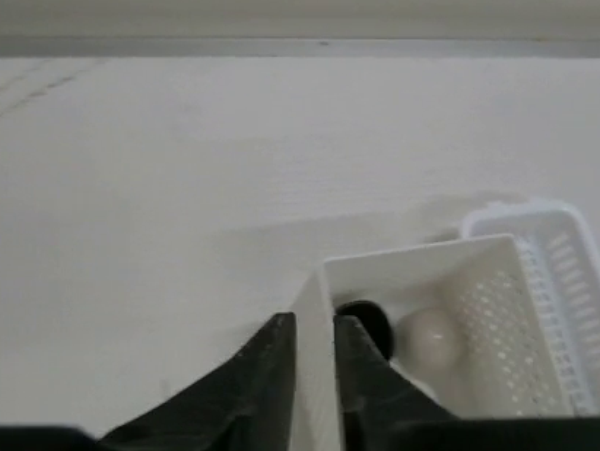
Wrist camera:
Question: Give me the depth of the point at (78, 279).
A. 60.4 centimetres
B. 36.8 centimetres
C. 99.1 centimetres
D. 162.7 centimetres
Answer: B

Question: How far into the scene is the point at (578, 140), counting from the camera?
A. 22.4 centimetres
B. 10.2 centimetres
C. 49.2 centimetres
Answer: C

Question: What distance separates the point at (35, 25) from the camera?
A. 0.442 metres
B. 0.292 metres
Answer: A

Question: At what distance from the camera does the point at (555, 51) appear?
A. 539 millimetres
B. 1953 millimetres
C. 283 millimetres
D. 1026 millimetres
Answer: A

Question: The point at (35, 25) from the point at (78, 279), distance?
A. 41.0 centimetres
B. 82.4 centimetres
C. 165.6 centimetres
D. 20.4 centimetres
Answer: D

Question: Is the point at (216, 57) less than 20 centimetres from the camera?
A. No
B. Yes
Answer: A

